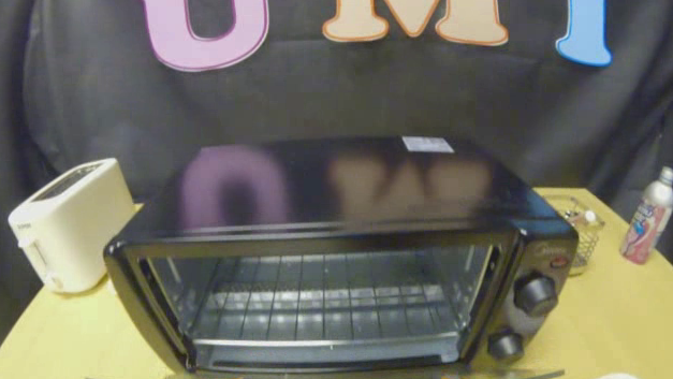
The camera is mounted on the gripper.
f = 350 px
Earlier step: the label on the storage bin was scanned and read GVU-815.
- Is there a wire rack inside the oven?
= Yes, there is.
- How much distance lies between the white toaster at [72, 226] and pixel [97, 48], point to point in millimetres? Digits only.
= 493
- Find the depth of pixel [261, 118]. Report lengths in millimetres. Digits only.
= 661
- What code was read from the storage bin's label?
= The storage bin's label read GVU-815.
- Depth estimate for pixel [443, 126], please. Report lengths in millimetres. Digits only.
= 656
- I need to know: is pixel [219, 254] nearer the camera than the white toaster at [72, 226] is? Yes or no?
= Yes.
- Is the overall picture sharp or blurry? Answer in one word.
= Blurry
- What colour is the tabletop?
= Yellow
